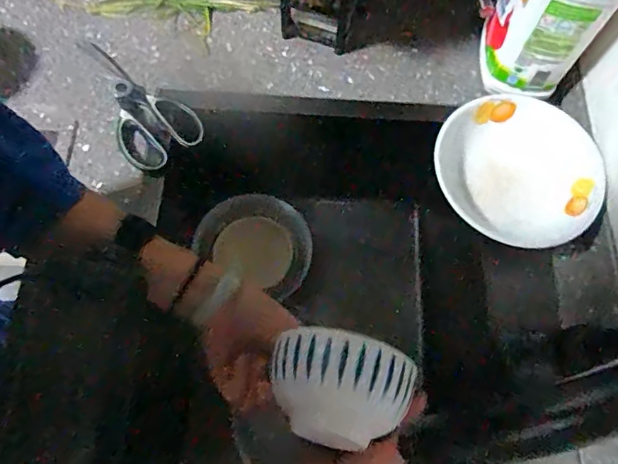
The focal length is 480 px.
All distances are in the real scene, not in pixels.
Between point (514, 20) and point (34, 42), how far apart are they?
559 mm

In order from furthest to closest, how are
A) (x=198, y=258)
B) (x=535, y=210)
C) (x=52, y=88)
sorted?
(x=52, y=88) > (x=535, y=210) > (x=198, y=258)

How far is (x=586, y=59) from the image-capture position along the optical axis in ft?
1.736

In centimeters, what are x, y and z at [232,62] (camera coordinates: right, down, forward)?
(-9.4, -20.9, 59.3)

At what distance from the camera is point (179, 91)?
0.569 meters

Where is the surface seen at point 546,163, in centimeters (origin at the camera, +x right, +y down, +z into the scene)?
(25.8, -7.5, 51.4)

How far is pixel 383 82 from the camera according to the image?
0.586 metres

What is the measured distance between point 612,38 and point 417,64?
209 mm

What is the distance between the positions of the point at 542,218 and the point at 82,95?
1.768 feet

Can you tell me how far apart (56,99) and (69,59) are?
54 millimetres

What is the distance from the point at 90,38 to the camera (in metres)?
0.595

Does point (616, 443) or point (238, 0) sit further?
point (238, 0)

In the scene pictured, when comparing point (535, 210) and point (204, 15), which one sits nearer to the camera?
point (535, 210)

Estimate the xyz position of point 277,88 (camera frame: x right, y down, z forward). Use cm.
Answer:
(-3.8, -17.5, 58.3)

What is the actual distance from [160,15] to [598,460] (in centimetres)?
68.7

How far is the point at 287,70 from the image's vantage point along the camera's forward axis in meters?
0.589

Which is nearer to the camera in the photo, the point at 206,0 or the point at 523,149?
the point at 523,149

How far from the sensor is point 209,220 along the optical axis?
531 millimetres

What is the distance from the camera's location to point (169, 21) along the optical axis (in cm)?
60.8

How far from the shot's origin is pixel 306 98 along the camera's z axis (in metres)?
0.577

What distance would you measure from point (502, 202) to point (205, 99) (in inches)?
14.26

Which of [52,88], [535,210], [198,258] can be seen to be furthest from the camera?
[52,88]

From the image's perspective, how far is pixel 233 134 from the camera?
0.552 meters
